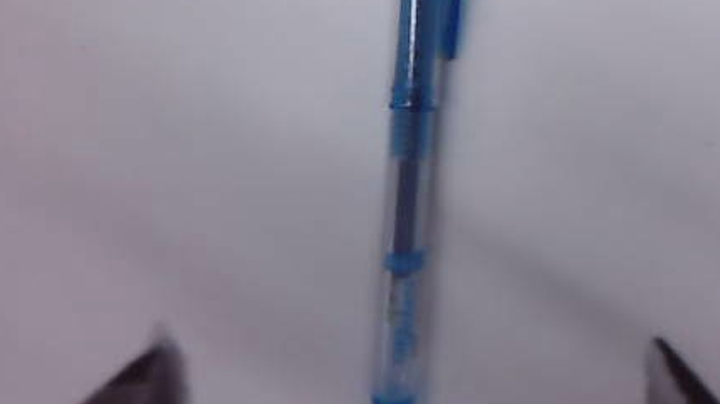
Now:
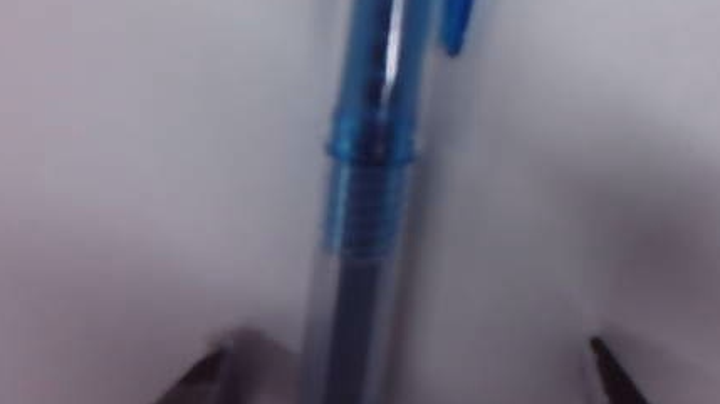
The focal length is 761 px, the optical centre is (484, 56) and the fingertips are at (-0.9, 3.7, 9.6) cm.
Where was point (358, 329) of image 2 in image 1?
[408, 204]
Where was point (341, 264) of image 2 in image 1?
[398, 163]
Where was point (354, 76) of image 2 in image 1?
[399, 68]
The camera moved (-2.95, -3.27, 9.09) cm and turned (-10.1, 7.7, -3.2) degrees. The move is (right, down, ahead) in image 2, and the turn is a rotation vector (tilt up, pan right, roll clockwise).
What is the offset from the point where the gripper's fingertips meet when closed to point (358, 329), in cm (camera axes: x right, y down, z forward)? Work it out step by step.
Match in image 1: (408, 204)
Lens distortion: small
Corrected for the turn = (408, 204) rotated by (10.1, -7.7, 3.2) degrees = (300, 62)
Parallax in y = 62 − 329 = -267 px
Pixels from centre = 62 − 56 = 6 px
Depth = (focal length × move down − pixels from centre × move ahead) ÷ parallax = (761 × (-3.27) − 6 × 9.09) ÷ (-267) = (-2488.47 − 54.54) ÷ (-267) = -2543.01 ÷ (-267) = 9.5 cm
Right of the camera = (x − centre x) × depth ÷ focal length = (358 − 484) × 9.5 ÷ 761 = -1.6 cm
Down from the camera = (y − centre y) × depth ÷ focal length = (329 − 56) × 9.5 ÷ 761 = 3.4 cm
Offset = (right, down, depth) − fingertips = (-1.6, 3.4, 9.5) − (-0.9, 3.7, 9.6) = (-0.7, -0.3, -0.1) cm
Would closing now pinch that exact spot? yes
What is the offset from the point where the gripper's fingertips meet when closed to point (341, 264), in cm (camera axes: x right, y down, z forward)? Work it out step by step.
Match in image 1: (398, 163)
Lens distortion: small
Corrected for the turn = (398, 163) rotated by (10.1, -7.7, 3.2) degrees = (291, 21)
Parallax in y = 21 − 264 = -243 px
Pixels from centre = 21 − 56 = -35 px
Depth = (focal length × move down − pixels from centre × move ahead) ÷ parallax = (761 × (-3.27) − (-35) × 9.09) ÷ (-243) = (-2488.47 − (-318.15)) ÷ (-243) = -2170.32 ÷ (-243) = 8.9 cm
Right of the camera = (x − centre x) × depth ÷ focal length = (341 − 484) × 8.9 ÷ 761 = -1.7 cm
Down from the camera = (y − centre y) × depth ÷ focal length = (264 − 56) × 8.9 ÷ 761 = 2.4 cm
Offset = (right, down, depth) − fingertips = (-1.7, 2.4, 8.9) − (-0.9, 3.7, 9.6) = (-0.8, -1.3, -0.7) cm
Would closing now pinch that exact spot? maybe
